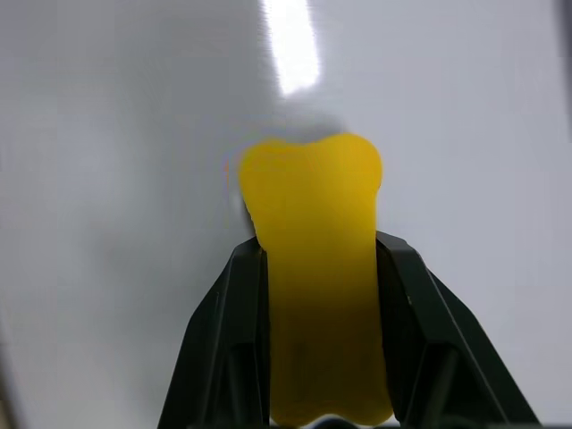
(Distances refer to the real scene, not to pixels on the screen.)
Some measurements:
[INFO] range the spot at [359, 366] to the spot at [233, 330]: 3.3 cm
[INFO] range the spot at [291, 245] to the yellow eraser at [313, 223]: 0.7 cm
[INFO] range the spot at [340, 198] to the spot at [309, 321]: 2.9 cm
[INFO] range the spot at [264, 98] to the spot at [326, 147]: 3.1 cm
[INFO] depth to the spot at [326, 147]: 8.4 cm
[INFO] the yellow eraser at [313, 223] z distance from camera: 8.2 cm
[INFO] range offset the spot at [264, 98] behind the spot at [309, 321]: 2.5 cm
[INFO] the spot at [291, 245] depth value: 8.1 cm
